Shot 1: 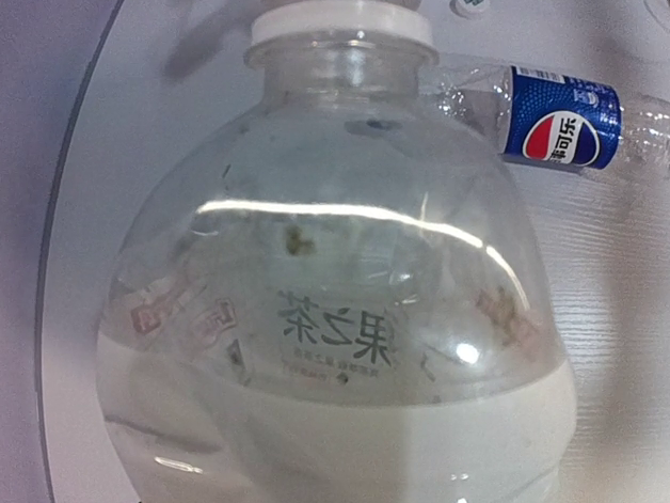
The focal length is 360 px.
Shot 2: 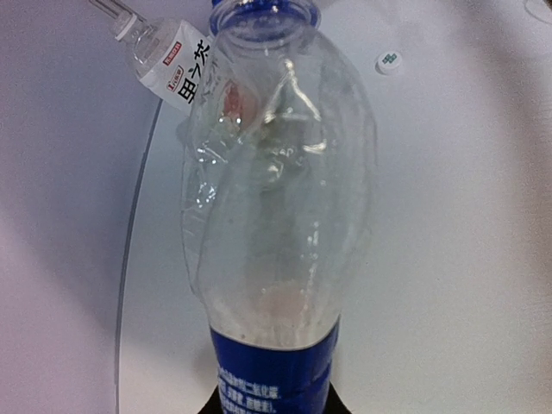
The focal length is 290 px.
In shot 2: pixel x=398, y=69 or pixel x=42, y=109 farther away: pixel x=42, y=109
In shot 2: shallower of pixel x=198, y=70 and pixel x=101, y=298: pixel x=198, y=70
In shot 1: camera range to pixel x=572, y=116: 179 mm
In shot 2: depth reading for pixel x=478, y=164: 217 mm
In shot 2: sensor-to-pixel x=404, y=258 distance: 235 mm
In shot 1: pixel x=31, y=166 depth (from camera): 346 mm
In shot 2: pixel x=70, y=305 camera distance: 407 mm
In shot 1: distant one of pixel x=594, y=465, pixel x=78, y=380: pixel x=78, y=380
